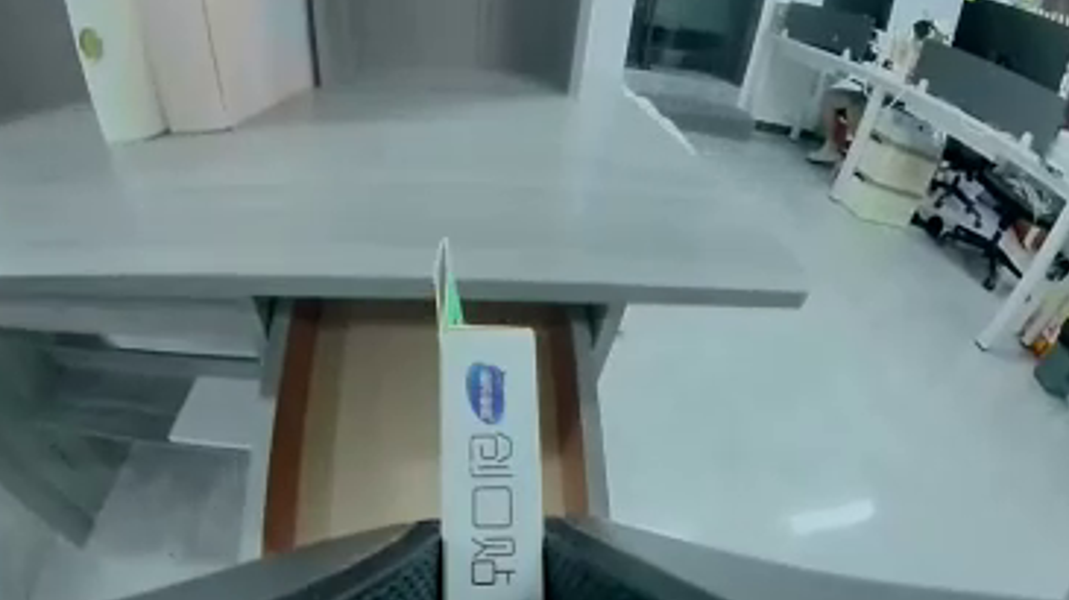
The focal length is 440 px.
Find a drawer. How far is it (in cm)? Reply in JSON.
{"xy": [349, 458], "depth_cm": 28.3}
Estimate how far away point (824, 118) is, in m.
2.776
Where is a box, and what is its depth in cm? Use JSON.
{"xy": [487, 367], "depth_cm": 11.2}
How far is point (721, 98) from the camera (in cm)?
305.4
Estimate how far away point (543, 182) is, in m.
0.258
